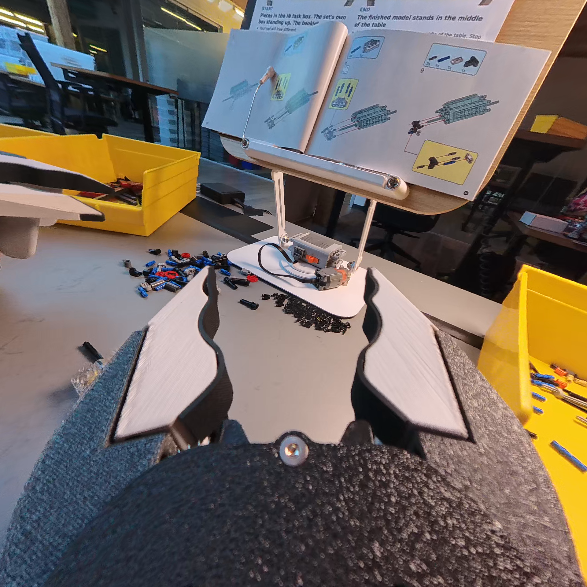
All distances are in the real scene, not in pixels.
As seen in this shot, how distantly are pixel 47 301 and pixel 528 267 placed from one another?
540 mm

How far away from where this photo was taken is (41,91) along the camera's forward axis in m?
3.058

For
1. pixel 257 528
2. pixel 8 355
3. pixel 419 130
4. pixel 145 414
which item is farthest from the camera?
pixel 419 130

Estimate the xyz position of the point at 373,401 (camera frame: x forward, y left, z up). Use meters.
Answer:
(0.068, -0.022, -0.030)

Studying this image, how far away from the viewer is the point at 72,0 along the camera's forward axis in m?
4.296

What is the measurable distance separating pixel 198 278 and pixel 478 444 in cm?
11.5

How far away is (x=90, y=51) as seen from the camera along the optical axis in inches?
180.68

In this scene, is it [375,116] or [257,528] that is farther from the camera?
[375,116]

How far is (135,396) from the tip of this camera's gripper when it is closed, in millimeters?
105

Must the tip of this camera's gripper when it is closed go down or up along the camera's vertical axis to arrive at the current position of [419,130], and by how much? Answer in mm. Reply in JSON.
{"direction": "up", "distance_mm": 144}

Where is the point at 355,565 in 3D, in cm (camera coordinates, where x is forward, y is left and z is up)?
(3.8, -1.0, -4.2)

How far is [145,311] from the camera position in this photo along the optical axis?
0.267 metres

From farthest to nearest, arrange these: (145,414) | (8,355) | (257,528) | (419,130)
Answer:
1. (419,130)
2. (8,355)
3. (145,414)
4. (257,528)

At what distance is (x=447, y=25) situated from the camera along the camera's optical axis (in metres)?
0.230

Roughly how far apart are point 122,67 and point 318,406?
730.2cm

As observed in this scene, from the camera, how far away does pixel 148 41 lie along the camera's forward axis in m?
4.518

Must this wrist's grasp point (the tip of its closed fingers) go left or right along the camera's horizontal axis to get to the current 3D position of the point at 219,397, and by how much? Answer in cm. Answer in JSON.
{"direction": "left", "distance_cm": 2.1}

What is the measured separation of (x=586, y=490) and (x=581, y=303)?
0.196 metres

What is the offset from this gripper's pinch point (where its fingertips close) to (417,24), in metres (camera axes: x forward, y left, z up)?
(0.088, -0.121, 0.248)

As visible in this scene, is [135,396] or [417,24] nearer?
[135,396]

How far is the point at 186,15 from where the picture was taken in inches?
161.32

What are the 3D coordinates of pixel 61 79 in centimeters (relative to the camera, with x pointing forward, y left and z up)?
(277.3, 261.4, 241.5)

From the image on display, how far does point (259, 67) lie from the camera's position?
31.4 centimetres

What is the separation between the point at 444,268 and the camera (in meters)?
2.345

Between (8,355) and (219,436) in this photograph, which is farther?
(8,355)

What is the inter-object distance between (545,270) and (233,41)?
1953 millimetres

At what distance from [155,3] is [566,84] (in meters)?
6.142
